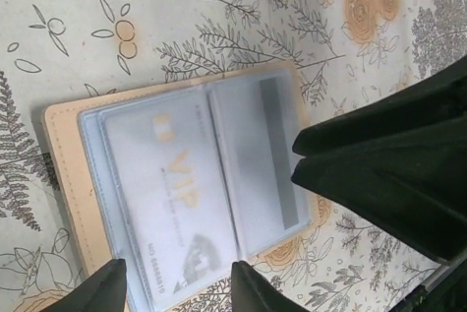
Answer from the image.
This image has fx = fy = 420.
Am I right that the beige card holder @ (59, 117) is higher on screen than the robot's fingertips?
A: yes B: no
A
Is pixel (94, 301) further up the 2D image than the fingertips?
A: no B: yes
A
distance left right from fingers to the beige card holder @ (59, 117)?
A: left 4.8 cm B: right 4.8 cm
A
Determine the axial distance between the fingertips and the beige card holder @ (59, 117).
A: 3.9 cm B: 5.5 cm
B
